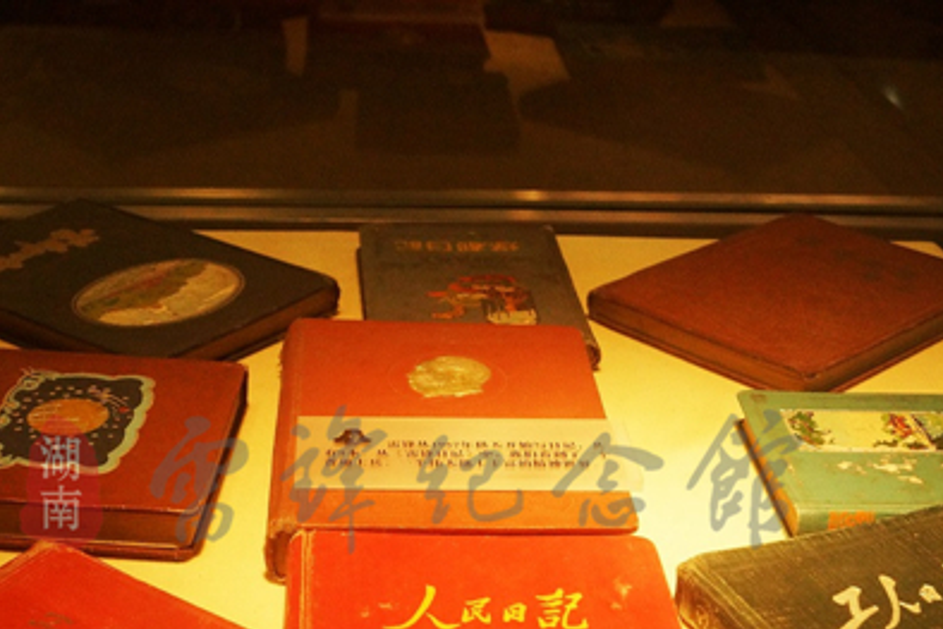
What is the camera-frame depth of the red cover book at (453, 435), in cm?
66.0
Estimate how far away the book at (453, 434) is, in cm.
66.0
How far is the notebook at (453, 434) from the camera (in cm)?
66.0
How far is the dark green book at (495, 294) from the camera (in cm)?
84.4
